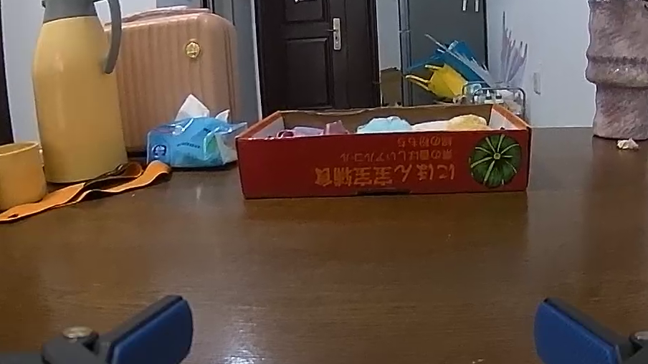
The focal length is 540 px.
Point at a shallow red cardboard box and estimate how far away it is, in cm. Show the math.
Location: (386, 165)
Edges: (238, 155), (532, 146)
Span in the image = √((532 − 238)² + (155 − 146)²) = 294 px
Physical span ≈ 32.3 cm
Depth = focal length × physical span ÷ span in the image = 540 × 32.3 ÷ 294 = 59.3 cm
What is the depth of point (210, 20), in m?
0.832
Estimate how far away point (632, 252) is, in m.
0.395
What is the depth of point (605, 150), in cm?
75.4
